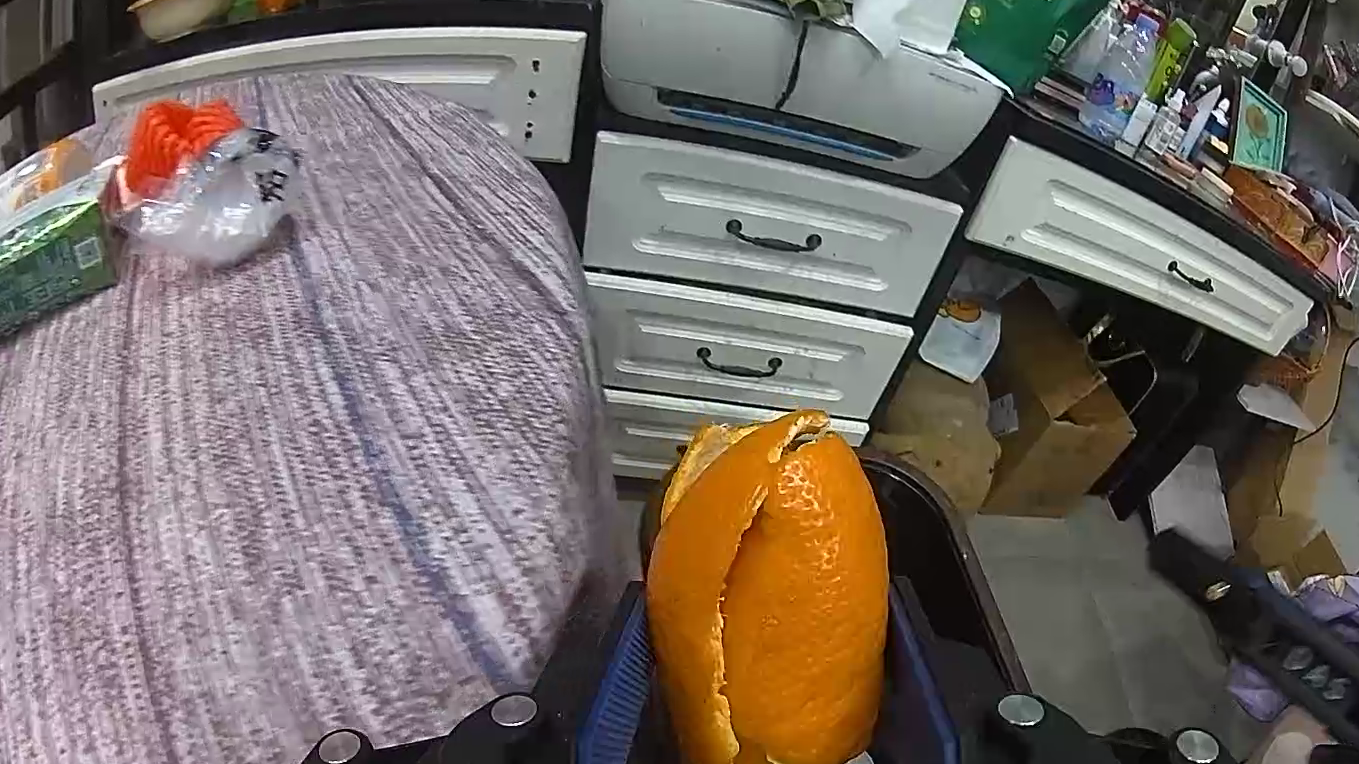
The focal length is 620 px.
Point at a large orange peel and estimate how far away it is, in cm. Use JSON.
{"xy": [765, 577], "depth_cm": 9.6}
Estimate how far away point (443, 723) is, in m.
0.102
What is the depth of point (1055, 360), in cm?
104.3
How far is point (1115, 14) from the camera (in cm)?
73.2
